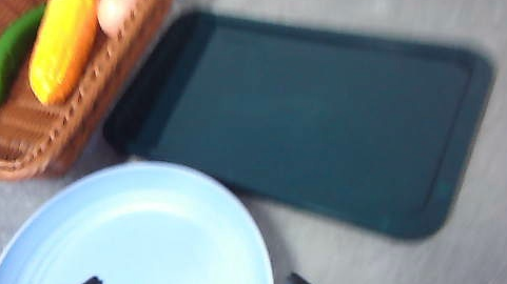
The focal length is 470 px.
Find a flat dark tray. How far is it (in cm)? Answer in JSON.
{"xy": [311, 115], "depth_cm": 35.7}
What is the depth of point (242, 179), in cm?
34.5
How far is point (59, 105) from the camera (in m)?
0.43
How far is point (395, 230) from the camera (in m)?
0.29
